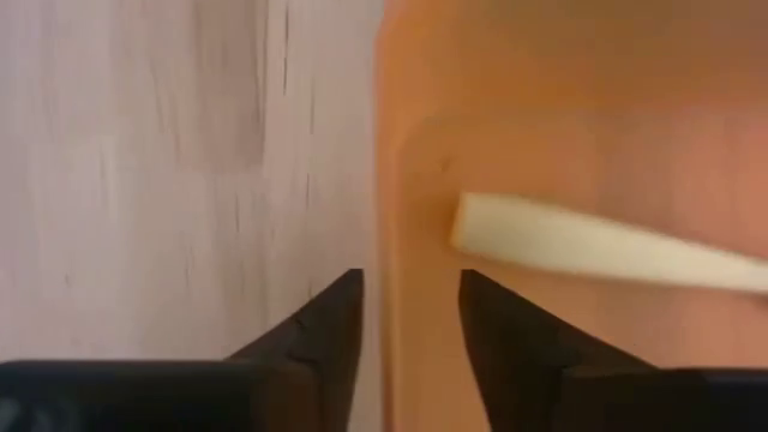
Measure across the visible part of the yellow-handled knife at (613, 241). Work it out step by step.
Physical size ≈ 1.9 cm
Edge pixels: (606, 279), (617, 221)
Size in pixels = sqrt((617 - 606)^2 + (279 - 221)^2) = 59 px
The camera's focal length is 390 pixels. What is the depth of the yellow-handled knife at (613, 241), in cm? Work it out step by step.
Distance = focal length * physical size / size in pixels = 390 * 1.9 / 59 = 12.6 cm
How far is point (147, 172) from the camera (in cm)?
12.1
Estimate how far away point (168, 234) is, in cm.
12.2
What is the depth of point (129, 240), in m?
0.121
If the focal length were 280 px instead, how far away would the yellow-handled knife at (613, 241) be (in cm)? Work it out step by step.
Distance = focal length * physical size / size in pixels = 280 * 1.9 / 59 = 9.0 cm
